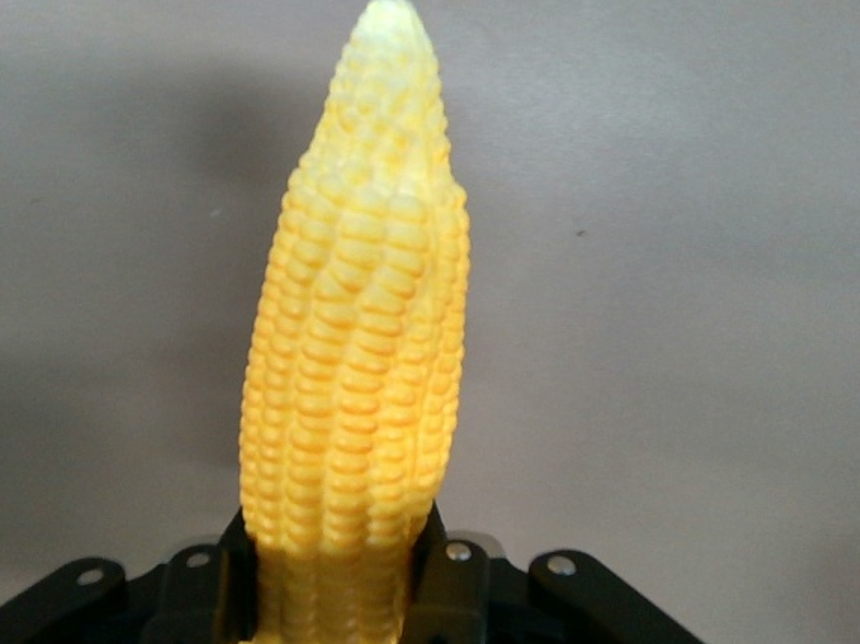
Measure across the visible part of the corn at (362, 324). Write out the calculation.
Actual size ≈ 4.2 cm
Endpoints: (258, 317), (462, 332)
Apparent size = √((462 - 258)² + (332 - 317)²) = 205 px
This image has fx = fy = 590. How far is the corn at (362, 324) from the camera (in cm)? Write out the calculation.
Depth = focal length × actual size / apparent size = 590 × 4.2 / 205 = 12.1 cm
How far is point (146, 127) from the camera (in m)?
0.241
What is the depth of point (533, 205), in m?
0.244
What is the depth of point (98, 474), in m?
0.292
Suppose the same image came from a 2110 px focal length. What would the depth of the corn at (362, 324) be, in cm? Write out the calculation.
Depth = focal length × actual size / apparent size = 2110 × 4.2 / 205 = 43.2 cm
